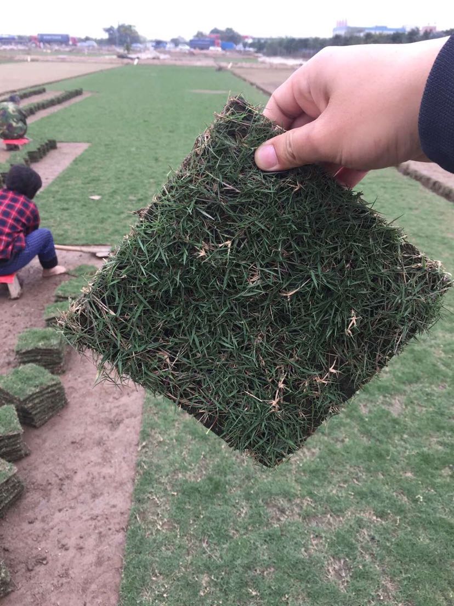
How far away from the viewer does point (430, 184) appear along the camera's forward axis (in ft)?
33.0

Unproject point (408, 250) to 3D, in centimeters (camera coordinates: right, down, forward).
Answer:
(65, -19, 149)

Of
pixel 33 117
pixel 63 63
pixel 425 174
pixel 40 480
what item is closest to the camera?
pixel 40 480

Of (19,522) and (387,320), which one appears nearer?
(387,320)

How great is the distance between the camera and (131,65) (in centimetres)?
5478

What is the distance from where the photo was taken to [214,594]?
2426 millimetres

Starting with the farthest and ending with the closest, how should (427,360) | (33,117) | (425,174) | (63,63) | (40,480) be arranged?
1. (63,63)
2. (33,117)
3. (425,174)
4. (427,360)
5. (40,480)

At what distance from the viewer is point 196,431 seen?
3.41 metres

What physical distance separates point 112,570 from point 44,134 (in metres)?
14.9

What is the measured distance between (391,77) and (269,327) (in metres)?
0.88

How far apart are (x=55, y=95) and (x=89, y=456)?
79.3ft

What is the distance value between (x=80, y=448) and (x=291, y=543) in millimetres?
1769

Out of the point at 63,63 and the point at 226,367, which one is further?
the point at 63,63

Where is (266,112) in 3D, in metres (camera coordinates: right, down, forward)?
(0.15, -0.73, 1.59)

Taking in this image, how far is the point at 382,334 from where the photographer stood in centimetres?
151

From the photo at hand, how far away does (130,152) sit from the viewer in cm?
1182

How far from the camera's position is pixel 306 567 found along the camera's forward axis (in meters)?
2.53

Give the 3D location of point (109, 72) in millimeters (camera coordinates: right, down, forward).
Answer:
(-11420, -22493, 40781)

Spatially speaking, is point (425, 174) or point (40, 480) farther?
point (425, 174)

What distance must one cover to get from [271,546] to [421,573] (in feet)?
2.97

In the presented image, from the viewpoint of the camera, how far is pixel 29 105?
1825 centimetres

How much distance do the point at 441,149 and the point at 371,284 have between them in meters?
0.46

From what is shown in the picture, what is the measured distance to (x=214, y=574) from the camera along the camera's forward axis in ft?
8.20
